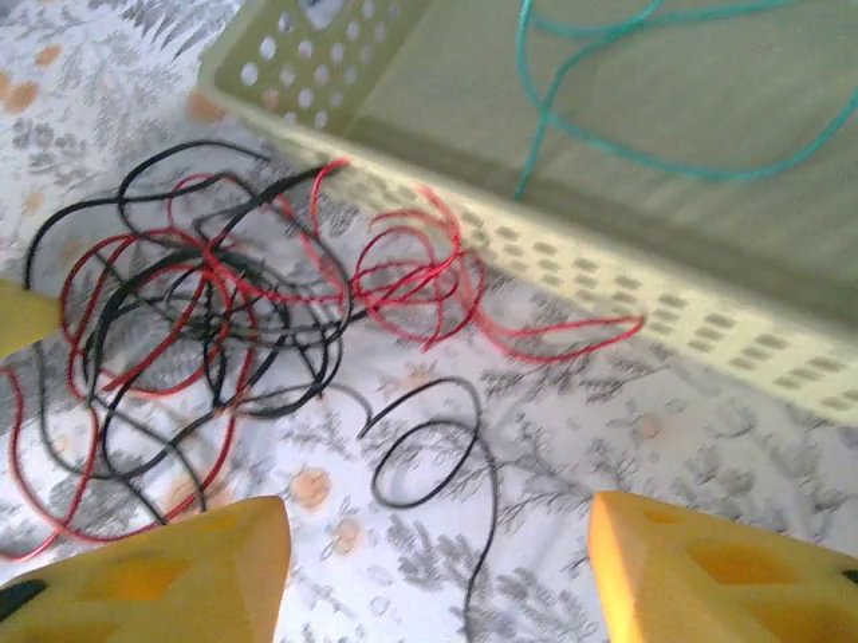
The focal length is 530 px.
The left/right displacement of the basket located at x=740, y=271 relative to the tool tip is 12.5 cm right.
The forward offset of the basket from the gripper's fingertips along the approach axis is 13.0 cm.
